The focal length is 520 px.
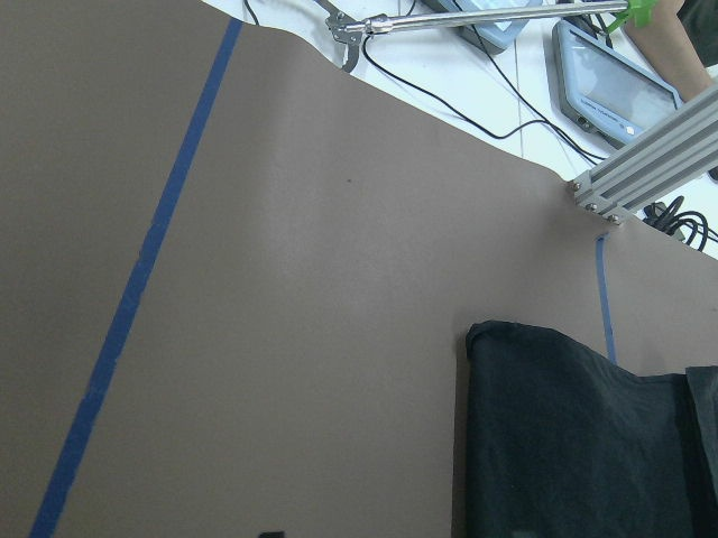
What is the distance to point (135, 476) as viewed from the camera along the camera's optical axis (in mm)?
265

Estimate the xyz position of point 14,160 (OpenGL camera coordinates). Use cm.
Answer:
(-20.0, 6.5, -30.1)

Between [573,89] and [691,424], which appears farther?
[573,89]

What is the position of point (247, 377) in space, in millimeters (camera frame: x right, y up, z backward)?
(-67, -63, -312)

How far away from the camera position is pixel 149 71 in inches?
14.55

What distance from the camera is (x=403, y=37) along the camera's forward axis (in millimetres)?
710

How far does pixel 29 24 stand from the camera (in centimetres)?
34.1

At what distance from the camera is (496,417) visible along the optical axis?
377 millimetres

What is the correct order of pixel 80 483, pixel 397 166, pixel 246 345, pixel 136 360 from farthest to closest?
pixel 397 166 → pixel 246 345 → pixel 136 360 → pixel 80 483

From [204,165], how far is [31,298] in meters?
0.138

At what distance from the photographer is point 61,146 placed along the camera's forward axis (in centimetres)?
31.8

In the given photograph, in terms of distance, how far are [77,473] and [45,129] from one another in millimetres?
204

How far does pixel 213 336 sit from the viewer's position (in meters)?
0.313

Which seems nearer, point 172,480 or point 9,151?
point 172,480

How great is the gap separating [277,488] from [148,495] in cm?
6.8

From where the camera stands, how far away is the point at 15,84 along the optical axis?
0.320 meters

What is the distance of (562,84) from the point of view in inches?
32.57

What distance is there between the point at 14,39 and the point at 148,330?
0.694ft

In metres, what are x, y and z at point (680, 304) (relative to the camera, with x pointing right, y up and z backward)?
(0.346, -0.035, -0.561)

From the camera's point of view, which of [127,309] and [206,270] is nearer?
[127,309]

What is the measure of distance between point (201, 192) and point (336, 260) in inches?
4.07

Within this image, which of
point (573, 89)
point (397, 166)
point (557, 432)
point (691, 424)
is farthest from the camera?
point (573, 89)

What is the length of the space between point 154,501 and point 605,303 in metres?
0.424
